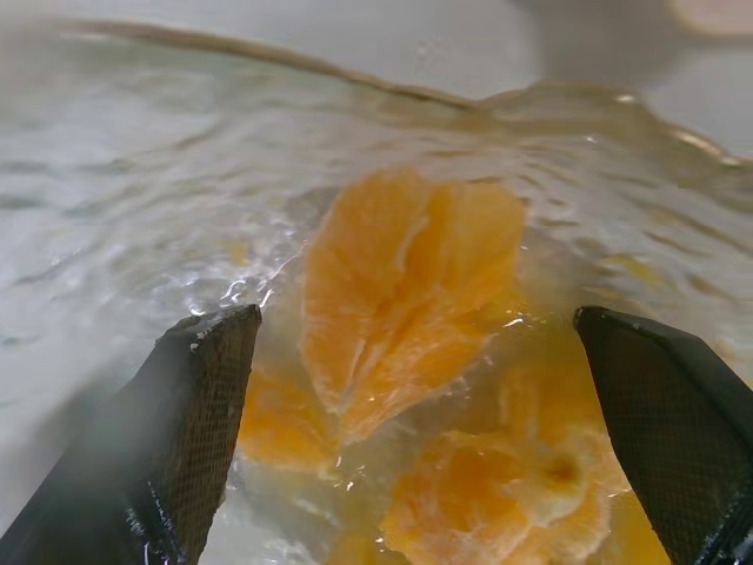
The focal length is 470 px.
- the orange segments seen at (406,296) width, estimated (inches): 1.5
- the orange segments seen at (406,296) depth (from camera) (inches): 3.4
